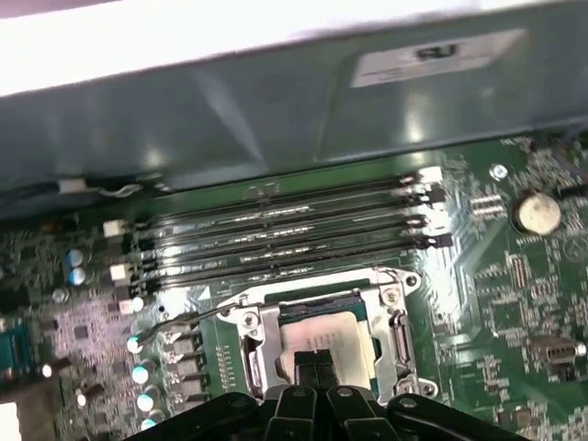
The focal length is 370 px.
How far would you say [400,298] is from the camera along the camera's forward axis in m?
0.177

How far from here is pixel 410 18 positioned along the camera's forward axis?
0.187ft

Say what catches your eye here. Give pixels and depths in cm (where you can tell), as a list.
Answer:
- thin wire locking lever [204, 315]
- cpu cover [260, 350]: 17.4 cm
- coin cell battery [537, 211]: 17.5 cm
- green motherboard [479, 303]: 18.2 cm

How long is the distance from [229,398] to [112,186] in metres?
0.104

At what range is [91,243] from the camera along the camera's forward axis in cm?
18.4

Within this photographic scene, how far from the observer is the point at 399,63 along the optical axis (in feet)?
0.236

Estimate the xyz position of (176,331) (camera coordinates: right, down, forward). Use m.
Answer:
(-0.057, 0.052, 0.178)

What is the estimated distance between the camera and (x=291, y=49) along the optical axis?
0.198ft

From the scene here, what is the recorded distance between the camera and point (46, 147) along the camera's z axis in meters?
0.095

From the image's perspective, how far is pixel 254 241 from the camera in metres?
0.182

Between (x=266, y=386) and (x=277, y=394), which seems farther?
(x=266, y=386)

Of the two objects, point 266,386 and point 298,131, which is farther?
point 266,386

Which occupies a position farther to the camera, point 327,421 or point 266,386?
point 266,386

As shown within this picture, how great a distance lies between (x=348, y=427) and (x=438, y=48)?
8.6 centimetres

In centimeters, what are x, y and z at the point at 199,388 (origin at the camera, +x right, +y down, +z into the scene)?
(-4.5, 8.0, 17.6)

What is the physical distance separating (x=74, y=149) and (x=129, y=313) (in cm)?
10.9

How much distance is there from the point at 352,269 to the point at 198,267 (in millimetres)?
76

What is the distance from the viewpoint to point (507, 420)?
7.17 inches
